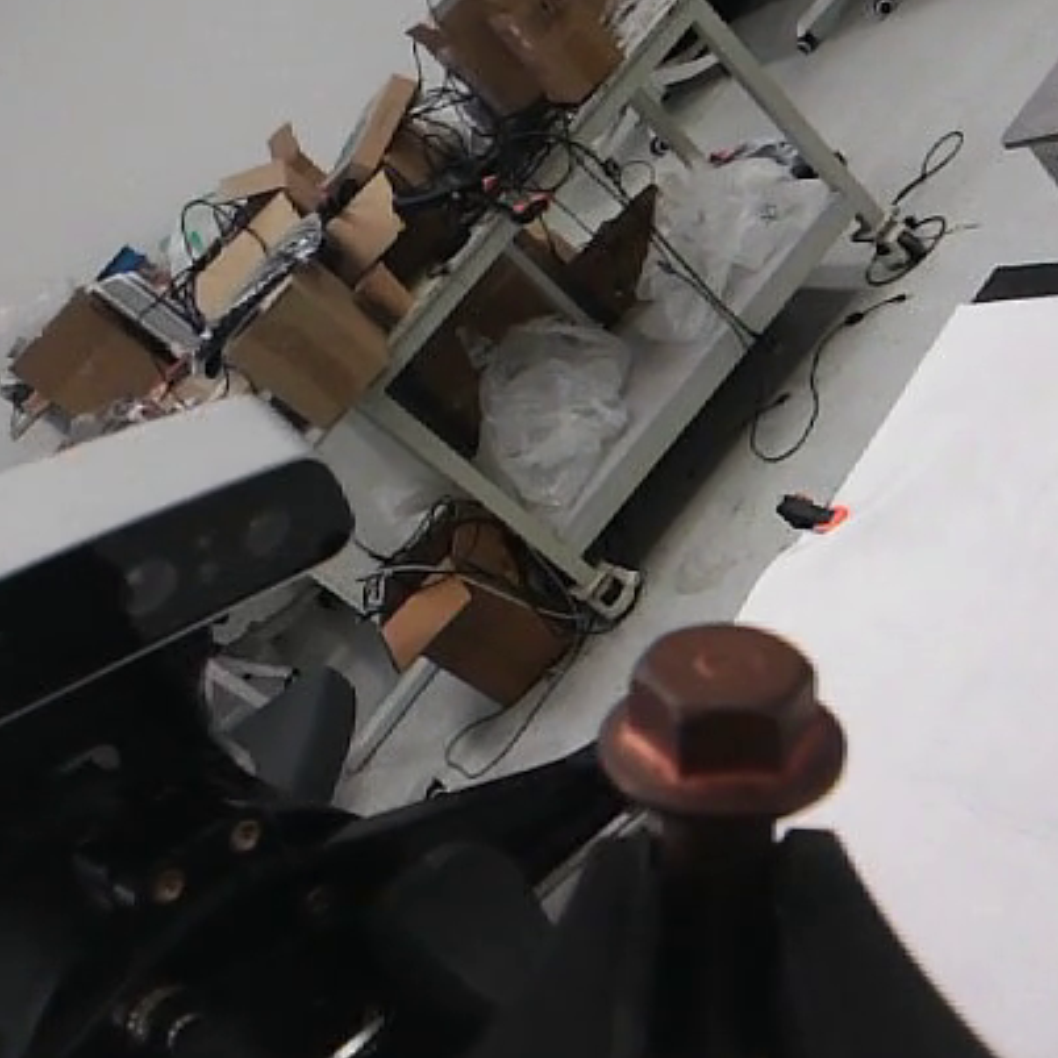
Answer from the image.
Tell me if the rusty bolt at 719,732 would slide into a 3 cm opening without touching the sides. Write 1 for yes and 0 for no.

1

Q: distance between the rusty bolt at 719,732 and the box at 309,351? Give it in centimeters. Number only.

221.3

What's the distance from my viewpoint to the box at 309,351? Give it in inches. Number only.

86.0

